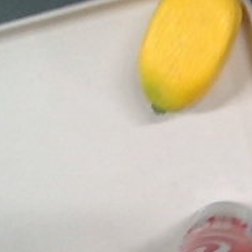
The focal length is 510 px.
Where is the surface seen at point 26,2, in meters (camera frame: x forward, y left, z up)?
(0.338, 0.060, 0.078)

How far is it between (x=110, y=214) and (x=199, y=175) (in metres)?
0.063

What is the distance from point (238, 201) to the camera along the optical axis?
31.6cm

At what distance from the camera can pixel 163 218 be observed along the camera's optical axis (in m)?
0.327

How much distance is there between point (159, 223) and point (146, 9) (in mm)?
136

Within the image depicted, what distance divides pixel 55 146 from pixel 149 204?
0.070 m

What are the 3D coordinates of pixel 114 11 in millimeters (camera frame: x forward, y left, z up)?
(325, 6, 72)

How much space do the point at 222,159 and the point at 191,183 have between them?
2.5 cm

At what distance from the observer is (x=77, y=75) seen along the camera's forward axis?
333 mm

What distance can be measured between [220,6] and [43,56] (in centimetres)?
12.4

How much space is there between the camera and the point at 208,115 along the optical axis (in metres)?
0.317

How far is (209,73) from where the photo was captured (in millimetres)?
270

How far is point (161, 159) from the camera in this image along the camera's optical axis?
32.5cm

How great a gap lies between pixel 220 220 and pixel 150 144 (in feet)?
0.238

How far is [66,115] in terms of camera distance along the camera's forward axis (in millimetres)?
336

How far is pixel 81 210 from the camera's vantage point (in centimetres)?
33.9

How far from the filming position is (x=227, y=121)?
31.4 cm

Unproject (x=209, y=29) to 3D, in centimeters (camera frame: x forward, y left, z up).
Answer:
(26.5, -4.4, 5.1)
